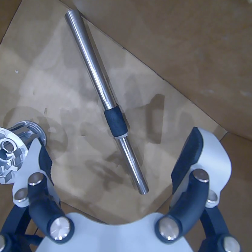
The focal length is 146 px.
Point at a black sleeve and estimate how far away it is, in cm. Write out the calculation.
Position in the image: (115, 123)
Endpoints: (111, 108), (121, 136)
Apparent size = sqrt((121 - 111)^2 + (136 - 108)^2) = 30 px
True size ≈ 3.5 cm
Depth = focal length * true size / apparent size = 146 * 3.5 / 30 = 17.0 cm
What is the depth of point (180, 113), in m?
0.185
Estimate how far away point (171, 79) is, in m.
0.156
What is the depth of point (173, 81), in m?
0.156
